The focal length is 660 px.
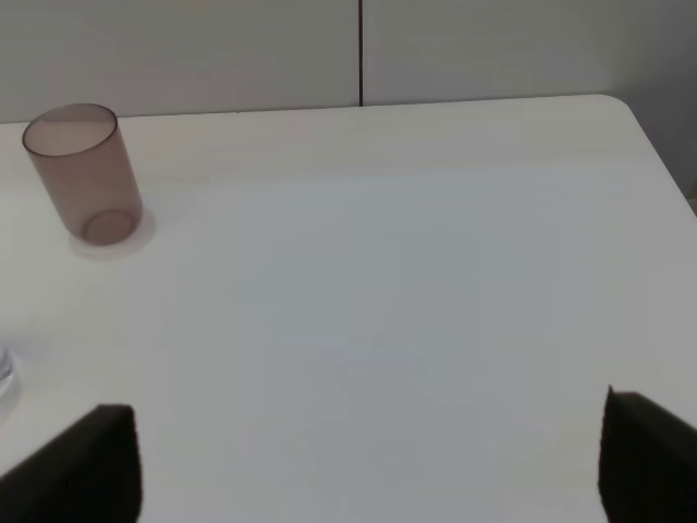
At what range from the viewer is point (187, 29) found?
2.086ft

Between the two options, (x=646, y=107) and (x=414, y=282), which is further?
(x=646, y=107)

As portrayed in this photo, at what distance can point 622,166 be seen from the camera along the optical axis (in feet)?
2.002

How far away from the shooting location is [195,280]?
20.39 inches

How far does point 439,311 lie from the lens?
0.491 m

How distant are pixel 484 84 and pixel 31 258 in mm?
462

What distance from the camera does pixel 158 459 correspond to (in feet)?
1.356

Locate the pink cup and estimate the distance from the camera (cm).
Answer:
[83,173], 50.3 cm

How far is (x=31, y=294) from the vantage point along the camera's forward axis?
0.511 meters

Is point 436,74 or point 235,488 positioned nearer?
point 235,488

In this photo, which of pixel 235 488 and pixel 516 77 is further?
pixel 516 77

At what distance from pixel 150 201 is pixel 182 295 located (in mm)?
123

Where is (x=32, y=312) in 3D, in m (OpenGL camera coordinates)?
(-0.237, -0.036, -0.499)

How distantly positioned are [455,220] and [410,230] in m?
0.041

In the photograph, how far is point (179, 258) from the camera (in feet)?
1.758

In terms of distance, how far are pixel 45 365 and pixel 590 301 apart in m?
0.394

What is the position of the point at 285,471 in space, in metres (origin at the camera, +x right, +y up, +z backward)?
(-0.040, -0.127, -0.406)

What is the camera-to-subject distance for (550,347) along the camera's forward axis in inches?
18.38
